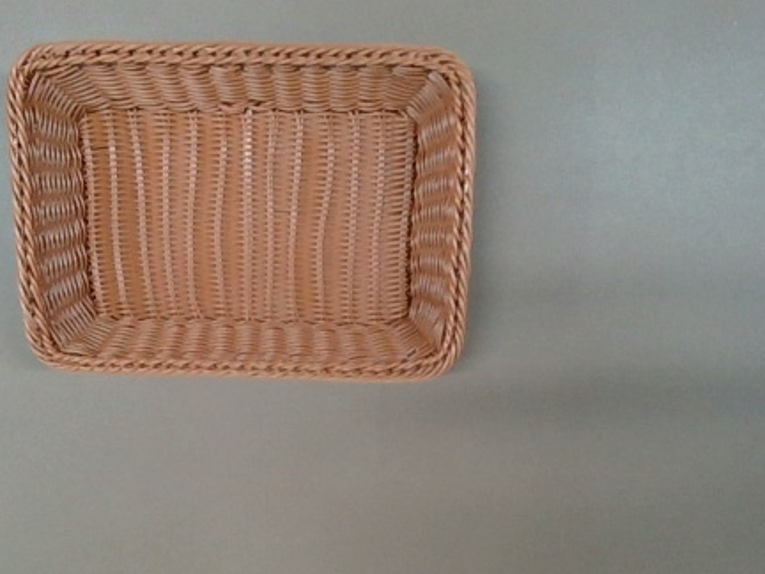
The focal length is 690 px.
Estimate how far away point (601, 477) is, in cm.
61.2
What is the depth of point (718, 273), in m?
0.575
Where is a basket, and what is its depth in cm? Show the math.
Location: (236, 206)
Endpoints: (16, 207), (469, 214)
Apparent size = √((469 − 16)² + (214 − 207)²) = 453 px
Real size ≈ 34.2 cm
Depth = focal length × real size ÷ apparent size = 690 × 34.2 ÷ 453 = 52.1 cm
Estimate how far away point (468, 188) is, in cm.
50.5
